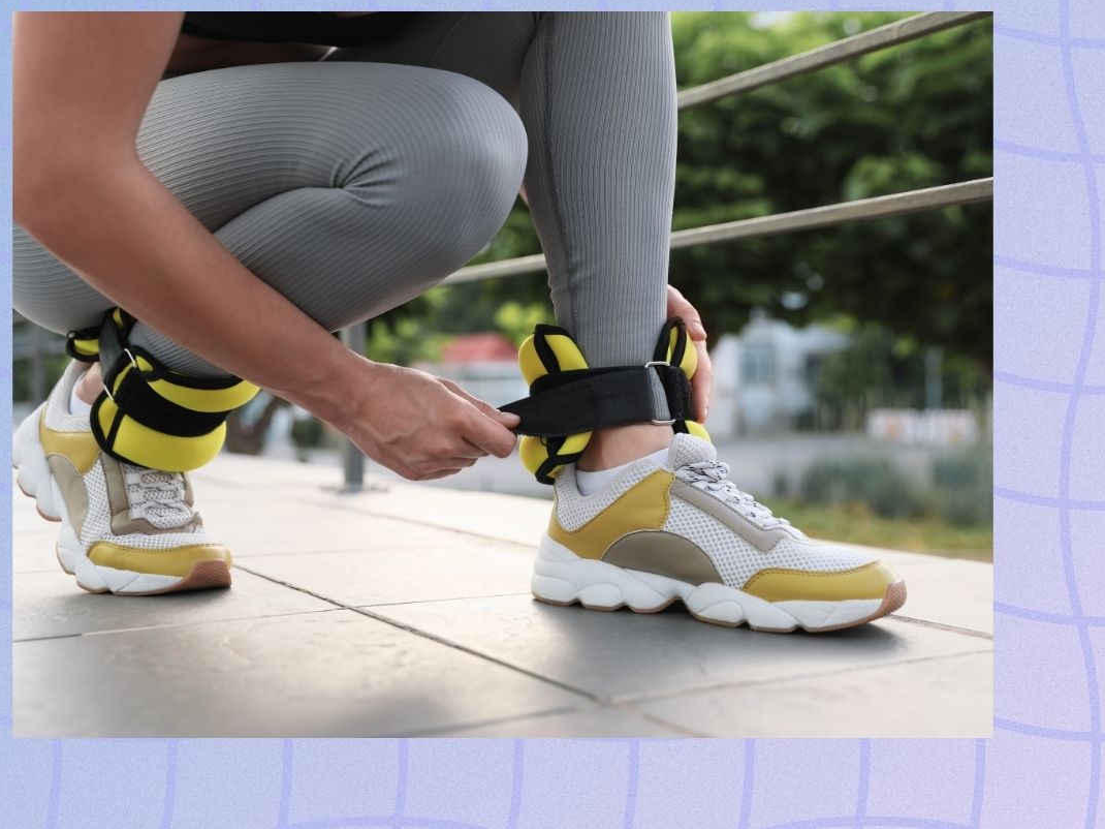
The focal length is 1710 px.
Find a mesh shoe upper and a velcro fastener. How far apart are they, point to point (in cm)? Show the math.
Mesh shoe upper: pixel (705, 526), depth ≈ 121.1 cm
Velcro fastener: pixel (601, 400), depth ≈ 124.6 cm
Difference in the image plane ≈ 11.4 cm
Depth difference = 124.6 - 121.1 = 3.5 cm
Distance = √(difference in the image plane² + depth difference²) = √(11.4² + 3.5²) = 11.9 cm
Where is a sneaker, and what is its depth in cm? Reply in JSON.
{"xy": [702, 550], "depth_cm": 120.6}
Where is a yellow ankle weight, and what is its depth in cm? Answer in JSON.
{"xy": [572, 360], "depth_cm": 126.1}
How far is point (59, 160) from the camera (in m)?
1.04
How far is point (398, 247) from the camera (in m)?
1.20
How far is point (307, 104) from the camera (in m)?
1.19
